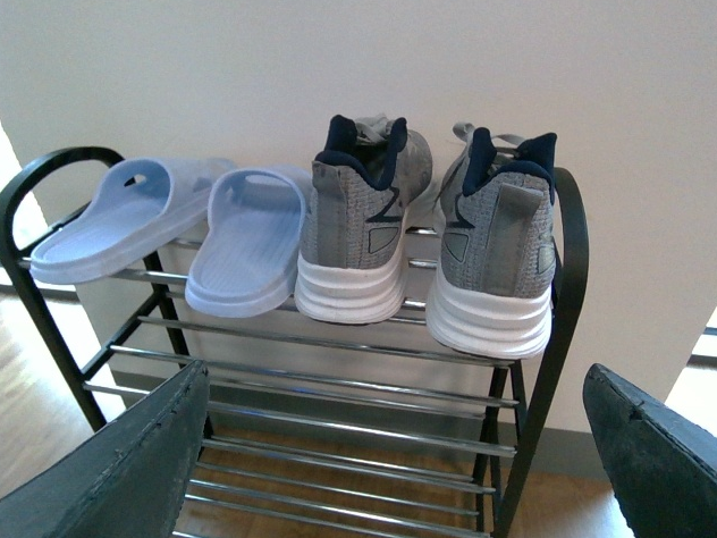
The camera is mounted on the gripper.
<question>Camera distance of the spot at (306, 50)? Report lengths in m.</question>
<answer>0.478 m</answer>
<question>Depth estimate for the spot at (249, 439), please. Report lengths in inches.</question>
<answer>34.0 in</answer>
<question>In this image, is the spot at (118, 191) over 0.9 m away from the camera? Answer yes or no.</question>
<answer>no</answer>
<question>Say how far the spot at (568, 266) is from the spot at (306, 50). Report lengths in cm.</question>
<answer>36.3 cm</answer>
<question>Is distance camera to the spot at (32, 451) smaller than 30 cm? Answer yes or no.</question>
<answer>no</answer>
